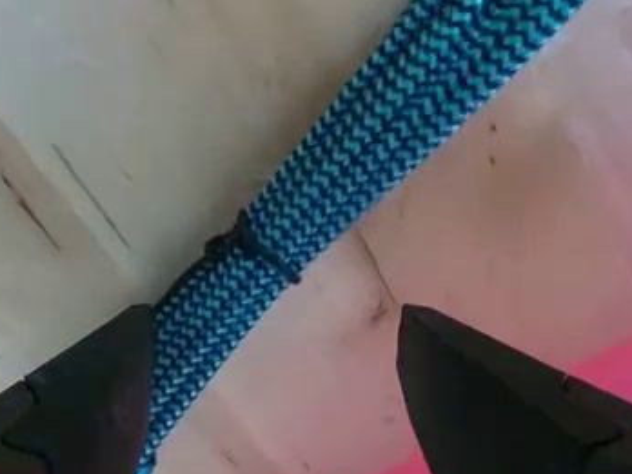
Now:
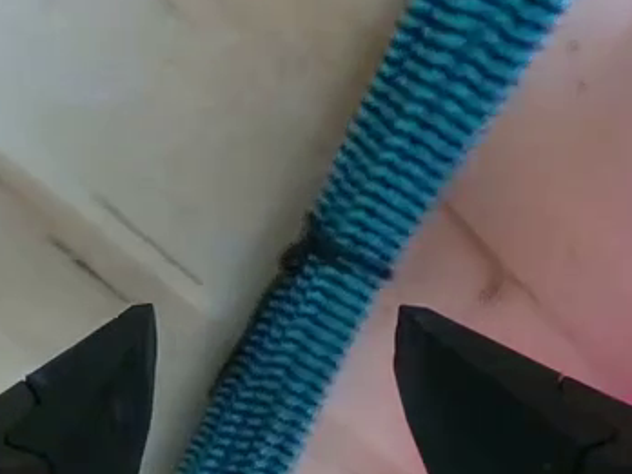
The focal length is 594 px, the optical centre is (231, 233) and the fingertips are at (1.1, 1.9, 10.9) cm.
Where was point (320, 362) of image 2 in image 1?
[219, 340]
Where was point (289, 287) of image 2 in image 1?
[209, 271]
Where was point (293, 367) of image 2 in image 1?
[195, 340]
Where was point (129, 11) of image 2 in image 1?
out of view
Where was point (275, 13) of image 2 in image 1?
[253, 25]
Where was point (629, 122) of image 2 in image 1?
[521, 200]
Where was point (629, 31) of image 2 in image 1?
[540, 128]
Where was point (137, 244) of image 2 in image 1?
[79, 197]
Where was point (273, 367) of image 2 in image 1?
[177, 337]
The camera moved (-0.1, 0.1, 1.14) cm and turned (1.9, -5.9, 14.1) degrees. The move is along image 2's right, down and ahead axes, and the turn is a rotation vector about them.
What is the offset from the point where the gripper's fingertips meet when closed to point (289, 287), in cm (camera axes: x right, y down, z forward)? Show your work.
Match in image 1: (209, 271)
Lens distortion: small
Without the rotation = (209, 271) rotated by (-1.9, 5.9, -14.1) degrees = (282, 287)
Shift in x = 282 - 289 = -7 px, too small to triangulate
Depth by eye: about 9.8 cm
Right of the camera = (x - centre x) * depth / focal length = (289 - 231) * 9.8 / 594 = 1.0 cm
Down from the camera = (y - centre y) * depth / focal length = (287 - 233) * 9.8 / 594 = 0.9 cm
From the fingertips = (right, down, depth) - fingertips = (1.0, 0.9, 9.8) - (1.1, 1.9, 10.9) = (-0.1, -1.0, -1.1) cm
Would closing now pinch that exact spot? maybe
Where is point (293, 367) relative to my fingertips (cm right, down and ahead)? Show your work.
Match in image 1: (195, 340)
Lens distortion: small
Without the rotation = (195, 340) rotated by (-1.9, 5.9, -14.1) degrees = (285, 359)
Shift in x = 285 - 293 = -8 px, too small to triangulate
Depth by eye: about 9.9 cm
Right of the camera = (x - centre x) * depth / focal length = (293 - 231) * 9.9 / 594 = 1.0 cm
Down from the camera = (y - centre y) * depth / focal length = (367 - 233) * 9.9 / 594 = 2.2 cm
From the fingertips = (right, down, depth) - fingertips = (1.0, 2.2, 9.9) - (1.1, 1.9, 10.9) = (-0.1, 0.3, -1.0) cm
Would closing now pinch that exact spot? yes
